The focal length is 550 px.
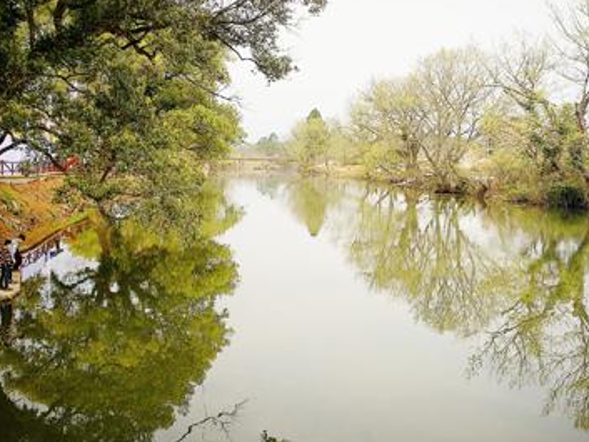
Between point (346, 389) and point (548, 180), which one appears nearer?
point (346, 389)

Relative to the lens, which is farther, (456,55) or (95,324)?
(456,55)

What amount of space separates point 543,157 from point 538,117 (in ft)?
9.60

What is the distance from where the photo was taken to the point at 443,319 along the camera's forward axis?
14215 mm

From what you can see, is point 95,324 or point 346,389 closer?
point 346,389

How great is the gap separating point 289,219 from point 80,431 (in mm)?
28244

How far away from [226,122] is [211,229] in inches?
438

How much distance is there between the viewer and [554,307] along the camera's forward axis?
47.4 ft

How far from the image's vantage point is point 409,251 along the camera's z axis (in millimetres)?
23914

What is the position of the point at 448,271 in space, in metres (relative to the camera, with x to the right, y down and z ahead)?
(5.55, 1.77, 19.69)

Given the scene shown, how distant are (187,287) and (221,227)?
44.4ft

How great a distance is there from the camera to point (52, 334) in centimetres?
1288

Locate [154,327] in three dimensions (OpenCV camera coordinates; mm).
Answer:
(-3149, 2380, 13249)

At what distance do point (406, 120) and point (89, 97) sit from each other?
1709 inches

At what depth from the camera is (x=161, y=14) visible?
14.5 metres

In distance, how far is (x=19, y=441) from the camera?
819 centimetres

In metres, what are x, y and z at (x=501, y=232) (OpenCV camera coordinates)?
(10.79, 0.58, 28.05)

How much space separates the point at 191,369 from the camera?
10.9 meters

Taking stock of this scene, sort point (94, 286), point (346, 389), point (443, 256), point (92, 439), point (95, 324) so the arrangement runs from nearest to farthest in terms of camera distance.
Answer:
point (92, 439), point (346, 389), point (95, 324), point (94, 286), point (443, 256)

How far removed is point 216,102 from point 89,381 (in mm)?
31409

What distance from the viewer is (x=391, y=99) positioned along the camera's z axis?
186ft

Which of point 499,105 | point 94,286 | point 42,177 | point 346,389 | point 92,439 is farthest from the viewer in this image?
point 499,105

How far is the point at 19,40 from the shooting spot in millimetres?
14609
